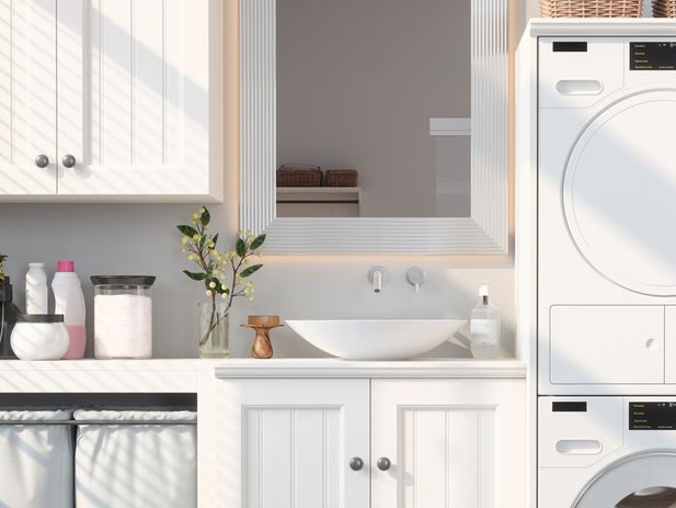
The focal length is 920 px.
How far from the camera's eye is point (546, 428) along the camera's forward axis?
6.99 feet

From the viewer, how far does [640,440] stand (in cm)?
210

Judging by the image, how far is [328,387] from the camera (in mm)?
2256

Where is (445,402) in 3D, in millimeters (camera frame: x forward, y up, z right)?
(2230, -361, 262)

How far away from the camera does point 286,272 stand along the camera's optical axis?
270cm

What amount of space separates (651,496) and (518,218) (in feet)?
2.49

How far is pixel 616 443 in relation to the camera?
211 centimetres

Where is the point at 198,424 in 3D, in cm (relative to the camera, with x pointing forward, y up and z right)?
(238, -44, -35)

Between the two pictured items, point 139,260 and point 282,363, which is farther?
point 139,260

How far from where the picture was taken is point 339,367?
2.25 metres

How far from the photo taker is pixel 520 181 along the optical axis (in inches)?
92.8

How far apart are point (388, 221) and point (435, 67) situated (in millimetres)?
457

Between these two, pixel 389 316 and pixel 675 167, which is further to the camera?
pixel 389 316

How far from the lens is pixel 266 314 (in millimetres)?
2709

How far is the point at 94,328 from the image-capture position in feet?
8.55

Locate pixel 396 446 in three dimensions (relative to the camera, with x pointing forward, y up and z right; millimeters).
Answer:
(2233, -468, 142)

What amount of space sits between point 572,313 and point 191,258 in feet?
3.66

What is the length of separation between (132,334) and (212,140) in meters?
0.56

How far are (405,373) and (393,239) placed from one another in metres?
0.53

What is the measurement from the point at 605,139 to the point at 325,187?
0.84m
